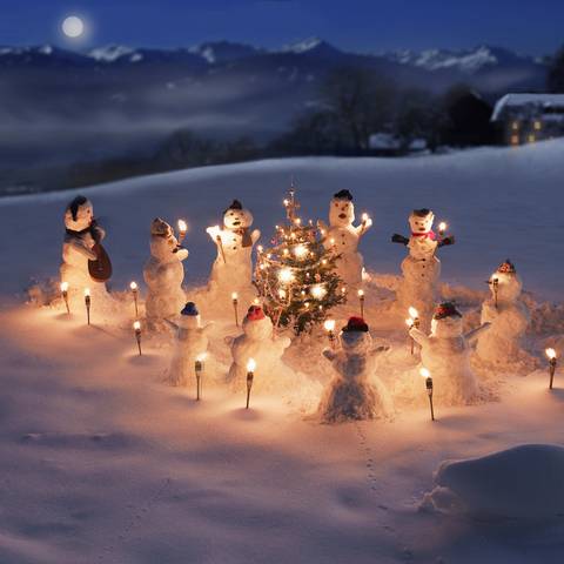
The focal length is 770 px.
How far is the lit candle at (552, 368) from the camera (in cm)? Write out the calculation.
Edges: (548, 347), (552, 389)
Actual size ≈ 34.1 cm
Apparent size = √((552 − 548)² + (389 − 347)²) = 42 px
Distance = focal length × actual size / apparent size = 770 × 34.1 / 42 = 625.2 cm
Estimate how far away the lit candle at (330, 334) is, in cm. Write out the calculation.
Edges: (330, 318), (328, 346)
Actual size ≈ 25.0 cm
Apparent size = √((330 − 328)² + (346 − 318)²) = 28 px
Distance = focal length × actual size / apparent size = 770 × 25.0 / 28 = 687.5 cm
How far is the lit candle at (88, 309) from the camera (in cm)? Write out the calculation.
Edges: (87, 288), (88, 325)
Actual size ≈ 39.3 cm
Apparent size = √((88 − 87)² + (325 − 288)²) = 37 px
Distance = focal length × actual size / apparent size = 770 × 39.3 / 37 = 817.9 cm
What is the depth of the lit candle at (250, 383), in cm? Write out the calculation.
Edges: (252, 358), (247, 409)
Actual size ≈ 40.1 cm
Apparent size = √((252 − 247)² + (409 − 358)²) = 51 px
Distance = focal length × actual size / apparent size = 770 × 40.1 / 51 = 605.4 cm
